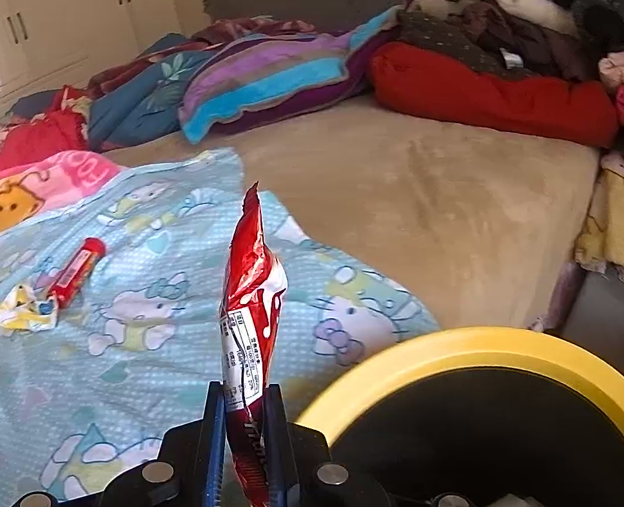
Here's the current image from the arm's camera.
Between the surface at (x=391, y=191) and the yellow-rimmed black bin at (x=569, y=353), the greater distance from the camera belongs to the surface at (x=391, y=191).
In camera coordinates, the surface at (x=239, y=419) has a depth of 10.1 centimeters.
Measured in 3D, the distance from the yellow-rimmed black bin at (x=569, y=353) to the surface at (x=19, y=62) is 302.5 centimeters.
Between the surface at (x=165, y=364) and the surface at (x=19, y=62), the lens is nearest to the surface at (x=165, y=364).
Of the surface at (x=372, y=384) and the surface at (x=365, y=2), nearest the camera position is the surface at (x=372, y=384).
